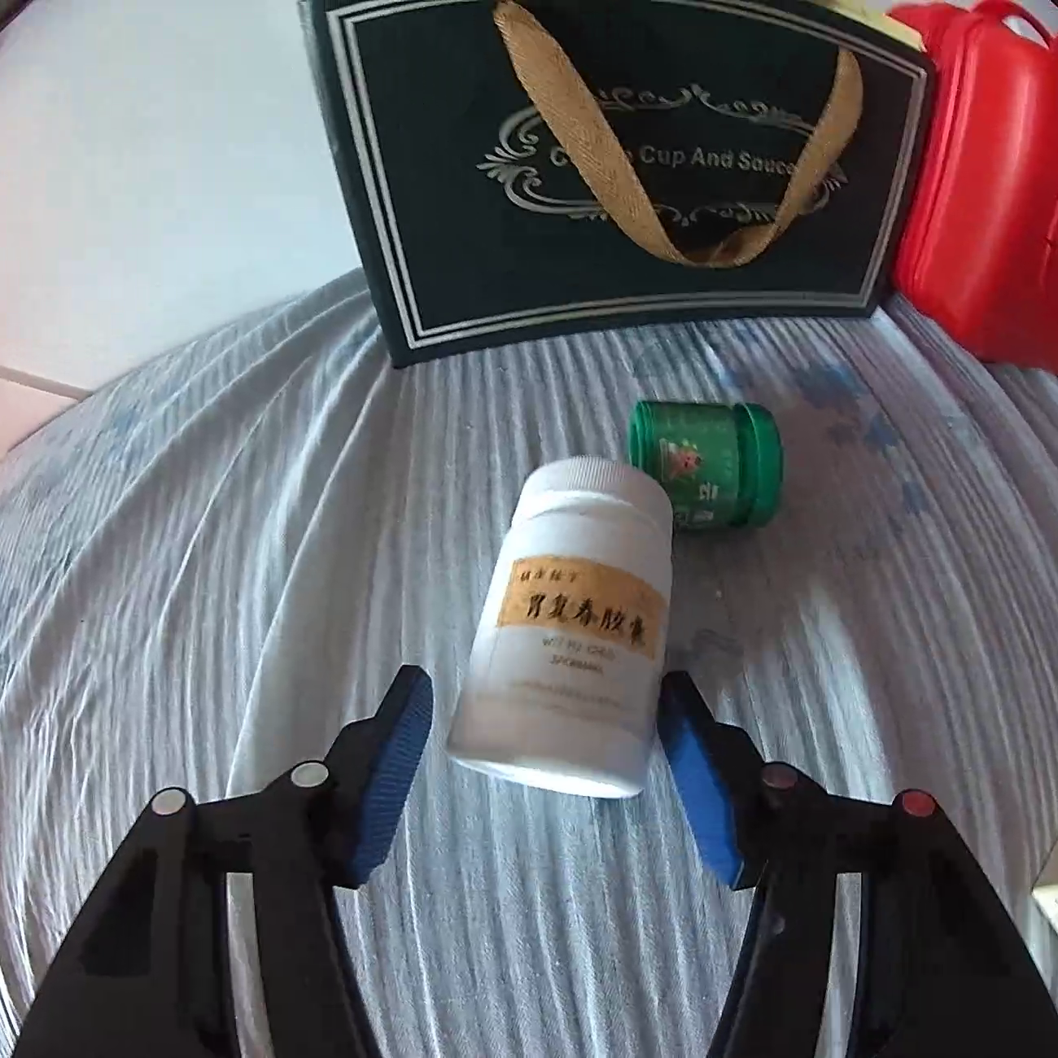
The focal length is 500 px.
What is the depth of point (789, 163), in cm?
15.1
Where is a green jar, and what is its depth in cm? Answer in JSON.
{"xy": [703, 468], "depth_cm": 13.4}
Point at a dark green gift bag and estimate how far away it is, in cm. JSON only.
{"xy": [622, 163], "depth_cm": 13.4}
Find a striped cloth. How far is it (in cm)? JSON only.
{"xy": [174, 570], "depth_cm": 16.9}
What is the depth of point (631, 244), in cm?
18.5
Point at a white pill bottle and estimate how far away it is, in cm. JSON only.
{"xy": [573, 618], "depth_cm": 8.9}
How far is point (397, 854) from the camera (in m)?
0.12
